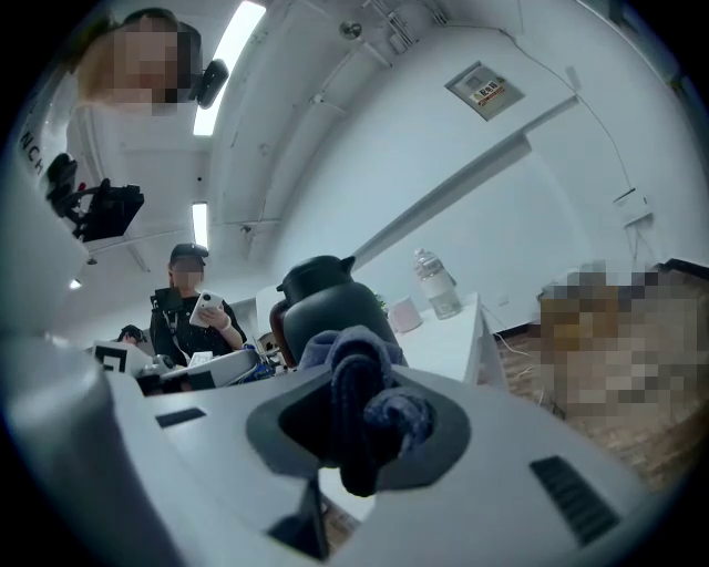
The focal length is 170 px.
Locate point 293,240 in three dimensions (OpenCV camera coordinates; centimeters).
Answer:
(-126.7, -76.6, 302.5)

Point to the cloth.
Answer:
(358,377)

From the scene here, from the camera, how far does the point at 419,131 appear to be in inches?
49.01

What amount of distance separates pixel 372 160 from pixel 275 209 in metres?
2.22

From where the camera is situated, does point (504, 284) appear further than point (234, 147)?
No

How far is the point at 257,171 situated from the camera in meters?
2.18

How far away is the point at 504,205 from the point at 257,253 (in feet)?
15.66

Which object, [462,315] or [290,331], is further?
[462,315]

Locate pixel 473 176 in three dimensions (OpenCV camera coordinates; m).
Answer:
(1.021, -0.931, 1.172)

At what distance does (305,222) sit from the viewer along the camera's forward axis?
265.7cm

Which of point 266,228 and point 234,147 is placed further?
point 266,228

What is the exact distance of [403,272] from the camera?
73.25 inches

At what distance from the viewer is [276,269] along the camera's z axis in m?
3.79

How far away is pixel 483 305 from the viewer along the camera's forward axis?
137.1cm

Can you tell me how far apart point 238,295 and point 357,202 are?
3532 mm

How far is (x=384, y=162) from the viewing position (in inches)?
61.43

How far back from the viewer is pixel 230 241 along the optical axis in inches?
124.14

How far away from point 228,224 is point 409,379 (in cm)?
374.6
